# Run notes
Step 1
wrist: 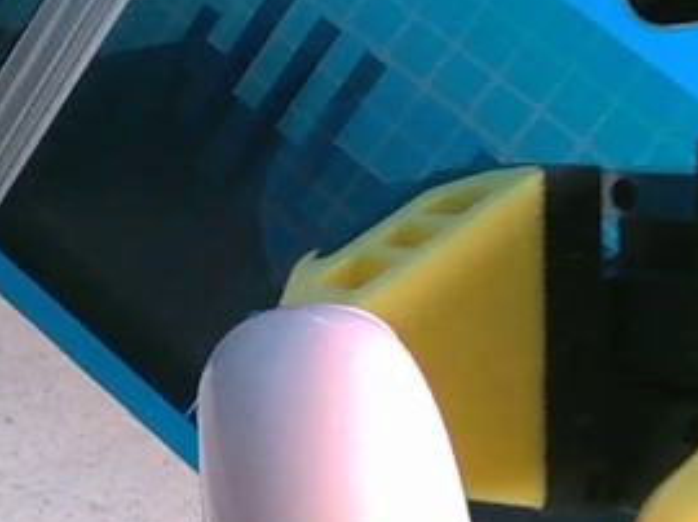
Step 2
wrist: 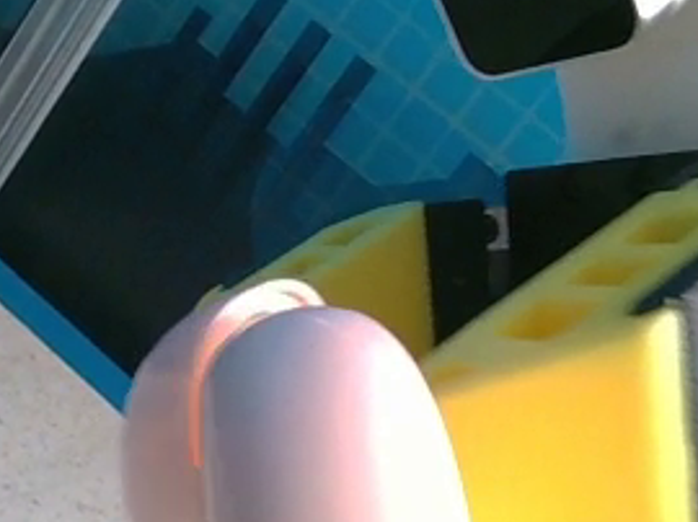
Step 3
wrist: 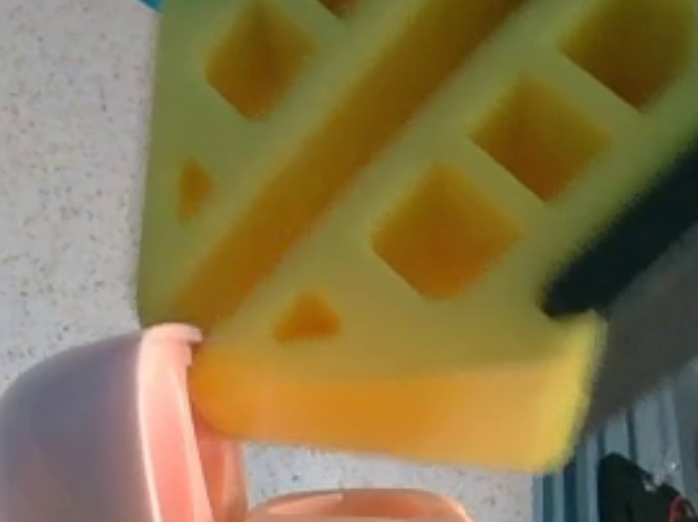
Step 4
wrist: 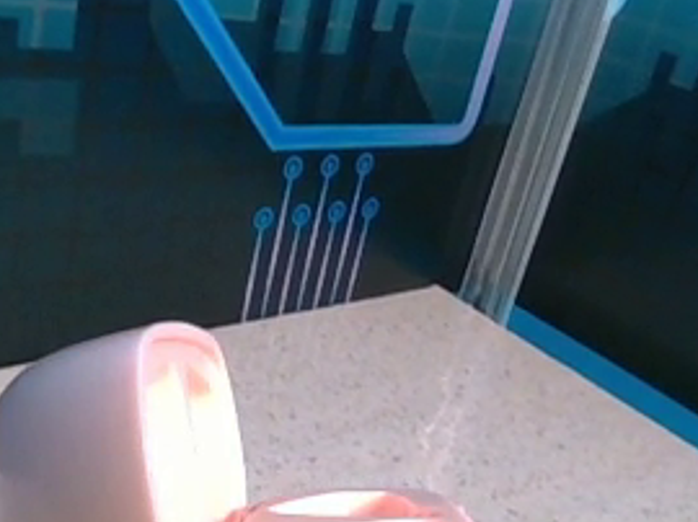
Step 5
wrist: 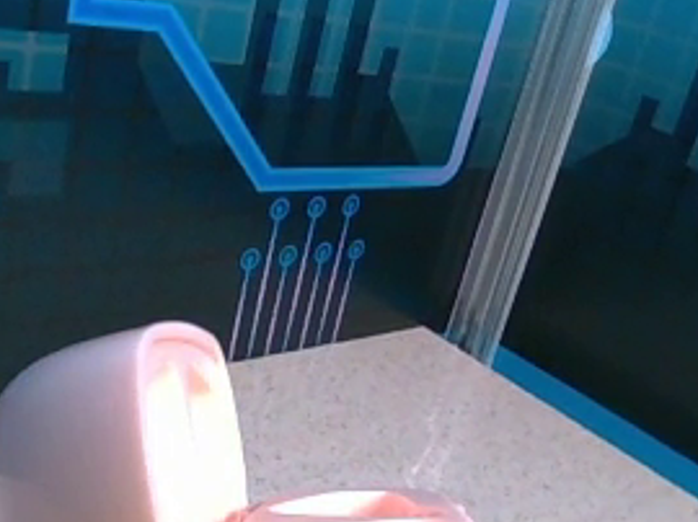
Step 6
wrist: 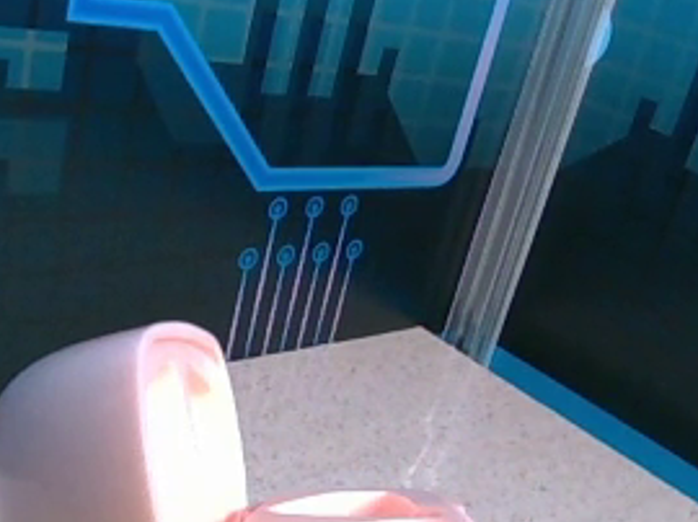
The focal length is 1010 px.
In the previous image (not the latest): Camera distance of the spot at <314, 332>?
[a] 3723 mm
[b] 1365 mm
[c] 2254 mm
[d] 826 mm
[d]
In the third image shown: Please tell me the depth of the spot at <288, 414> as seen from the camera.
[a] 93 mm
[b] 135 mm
[a]
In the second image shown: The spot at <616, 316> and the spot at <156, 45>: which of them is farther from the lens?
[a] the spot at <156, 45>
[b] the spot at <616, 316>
[a]
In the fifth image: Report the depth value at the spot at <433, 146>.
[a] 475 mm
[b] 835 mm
[b]
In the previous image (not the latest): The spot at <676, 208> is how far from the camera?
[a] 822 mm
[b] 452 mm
[a]
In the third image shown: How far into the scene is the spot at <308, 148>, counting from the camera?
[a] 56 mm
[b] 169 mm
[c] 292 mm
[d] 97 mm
[d]
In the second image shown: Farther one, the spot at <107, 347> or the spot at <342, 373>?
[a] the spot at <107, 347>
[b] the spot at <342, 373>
[a]
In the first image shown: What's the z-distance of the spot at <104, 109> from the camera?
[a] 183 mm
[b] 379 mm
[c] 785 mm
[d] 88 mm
[c]
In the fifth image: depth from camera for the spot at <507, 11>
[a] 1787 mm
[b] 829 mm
[b]
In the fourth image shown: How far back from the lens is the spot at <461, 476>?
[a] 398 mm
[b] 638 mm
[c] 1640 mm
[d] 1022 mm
[b]
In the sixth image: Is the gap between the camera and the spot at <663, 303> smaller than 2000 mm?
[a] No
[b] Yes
[b]
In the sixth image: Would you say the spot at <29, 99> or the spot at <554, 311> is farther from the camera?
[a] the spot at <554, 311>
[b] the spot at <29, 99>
[a]
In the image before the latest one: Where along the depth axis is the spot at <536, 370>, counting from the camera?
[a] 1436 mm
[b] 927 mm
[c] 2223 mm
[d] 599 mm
[b]
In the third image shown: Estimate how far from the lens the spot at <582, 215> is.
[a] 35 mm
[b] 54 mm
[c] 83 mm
[c]
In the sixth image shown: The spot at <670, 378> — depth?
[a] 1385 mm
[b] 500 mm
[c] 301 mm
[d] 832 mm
[d]
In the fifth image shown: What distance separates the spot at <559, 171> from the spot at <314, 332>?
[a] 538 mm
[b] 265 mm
[b]
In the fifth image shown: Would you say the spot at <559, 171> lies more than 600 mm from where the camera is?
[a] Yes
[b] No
[a]
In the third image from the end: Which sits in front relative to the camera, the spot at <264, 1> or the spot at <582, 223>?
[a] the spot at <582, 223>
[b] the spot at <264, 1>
[b]
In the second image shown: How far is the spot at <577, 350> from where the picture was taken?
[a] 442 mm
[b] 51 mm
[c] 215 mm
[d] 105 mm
[d]
